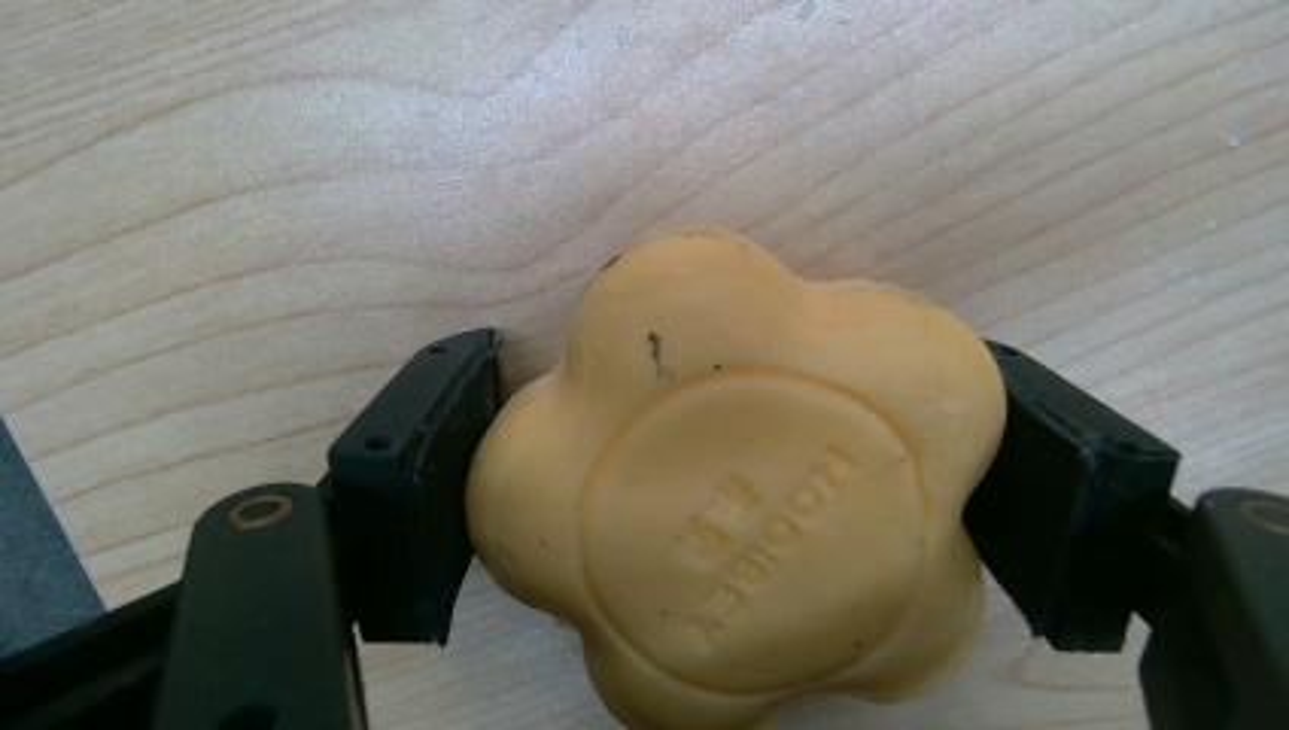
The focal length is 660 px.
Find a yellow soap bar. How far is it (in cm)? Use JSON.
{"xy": [728, 476], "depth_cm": 6.1}
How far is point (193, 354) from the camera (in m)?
0.105
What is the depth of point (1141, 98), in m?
0.093
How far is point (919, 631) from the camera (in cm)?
6.8
